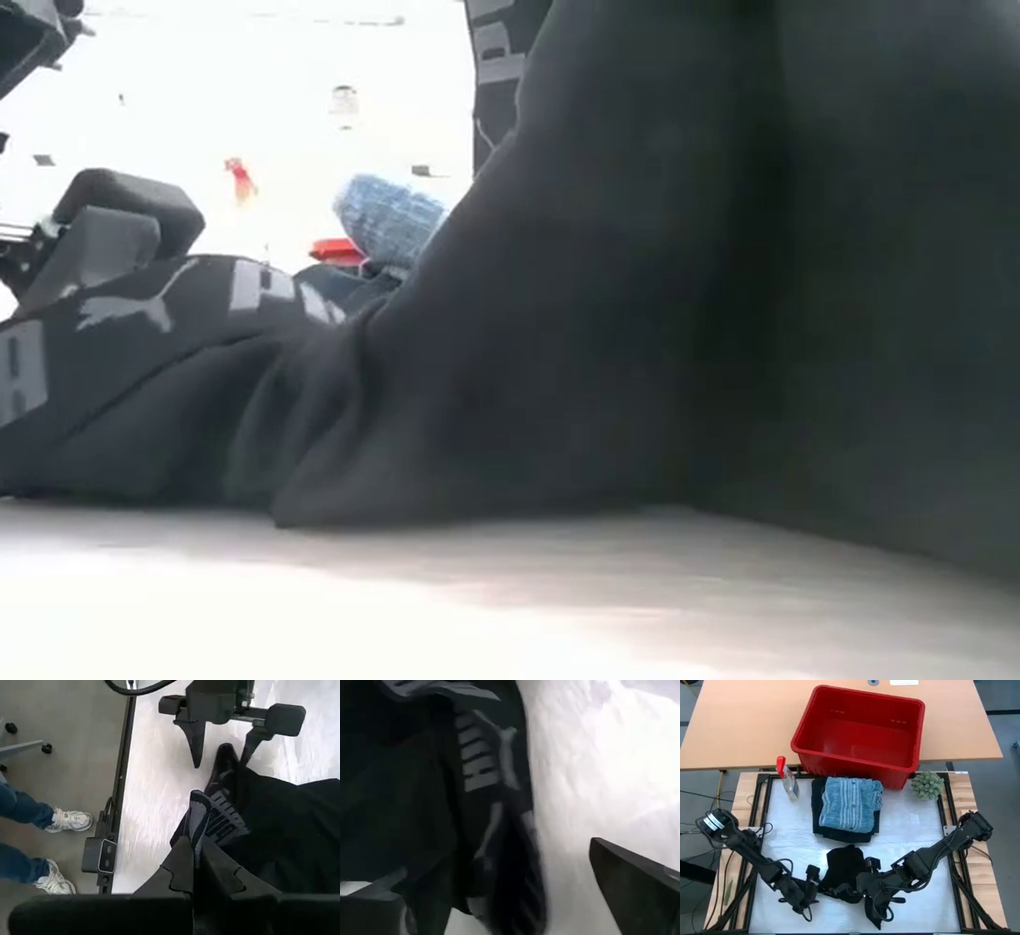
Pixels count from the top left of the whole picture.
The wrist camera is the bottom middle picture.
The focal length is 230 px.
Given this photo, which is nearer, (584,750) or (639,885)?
(639,885)

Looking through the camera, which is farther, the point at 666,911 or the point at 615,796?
the point at 615,796

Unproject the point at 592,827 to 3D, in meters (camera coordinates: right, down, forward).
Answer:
(0.044, 0.011, 0.125)

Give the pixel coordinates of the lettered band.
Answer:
(487,786)

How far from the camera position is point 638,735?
0.142 meters

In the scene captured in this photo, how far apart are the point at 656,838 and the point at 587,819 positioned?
0.036 meters

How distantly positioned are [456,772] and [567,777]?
68 mm

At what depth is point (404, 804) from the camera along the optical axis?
0.487 feet

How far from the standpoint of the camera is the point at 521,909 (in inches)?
4.42

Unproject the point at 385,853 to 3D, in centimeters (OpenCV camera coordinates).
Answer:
(-7.5, 2.8, 13.6)

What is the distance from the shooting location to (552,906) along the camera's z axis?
112 mm

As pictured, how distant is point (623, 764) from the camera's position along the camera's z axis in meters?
0.137

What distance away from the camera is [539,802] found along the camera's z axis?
13.3 centimetres

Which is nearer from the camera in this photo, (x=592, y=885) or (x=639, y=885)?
(x=639, y=885)

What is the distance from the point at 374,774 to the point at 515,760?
10.3 cm

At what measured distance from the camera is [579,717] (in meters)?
0.153

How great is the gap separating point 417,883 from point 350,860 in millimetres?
103

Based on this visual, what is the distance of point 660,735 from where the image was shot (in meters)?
0.140
